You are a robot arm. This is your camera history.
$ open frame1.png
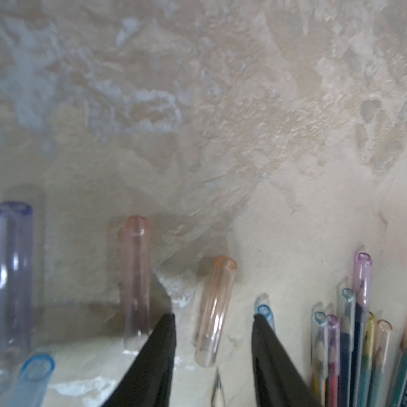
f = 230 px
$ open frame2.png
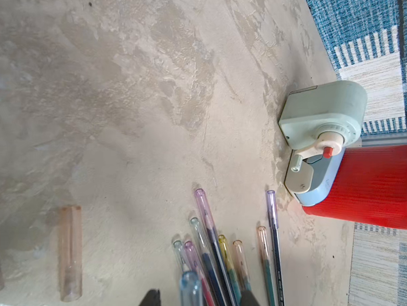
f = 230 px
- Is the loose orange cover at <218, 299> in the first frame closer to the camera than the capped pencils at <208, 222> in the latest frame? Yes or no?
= Yes
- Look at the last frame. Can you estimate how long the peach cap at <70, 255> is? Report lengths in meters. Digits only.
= 0.049
